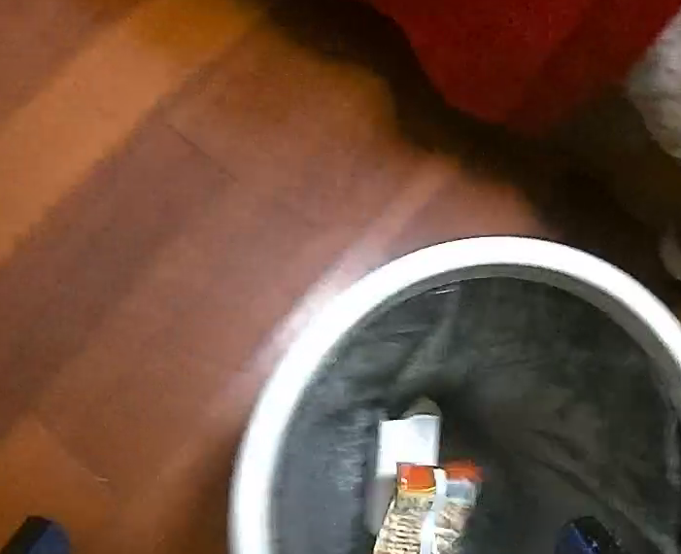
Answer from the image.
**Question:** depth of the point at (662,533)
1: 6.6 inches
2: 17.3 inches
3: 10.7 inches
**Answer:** 3

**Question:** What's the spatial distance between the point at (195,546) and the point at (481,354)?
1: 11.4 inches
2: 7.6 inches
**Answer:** 1

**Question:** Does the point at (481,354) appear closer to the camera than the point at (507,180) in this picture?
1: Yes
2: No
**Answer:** 1

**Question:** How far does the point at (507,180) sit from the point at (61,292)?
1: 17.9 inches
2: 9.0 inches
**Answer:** 1

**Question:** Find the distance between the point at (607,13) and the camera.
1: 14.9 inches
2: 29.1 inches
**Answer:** 1

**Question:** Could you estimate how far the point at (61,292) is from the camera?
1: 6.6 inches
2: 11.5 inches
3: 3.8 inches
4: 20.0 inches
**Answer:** 4

